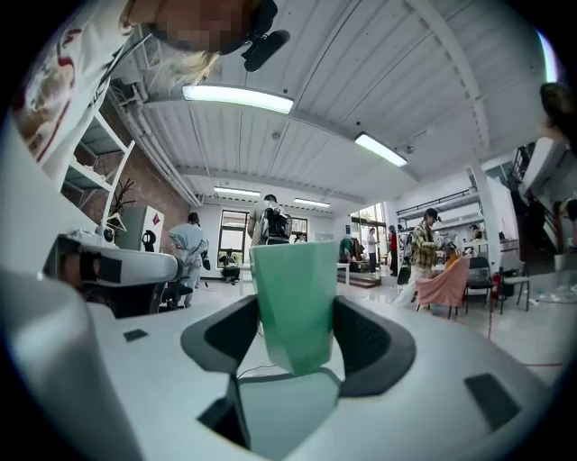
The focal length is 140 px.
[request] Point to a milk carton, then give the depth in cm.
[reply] Milk carton not visible.
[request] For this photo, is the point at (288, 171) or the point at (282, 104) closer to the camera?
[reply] point at (282, 104)
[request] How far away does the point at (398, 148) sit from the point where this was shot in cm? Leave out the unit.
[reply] 201
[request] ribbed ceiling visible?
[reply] Yes.
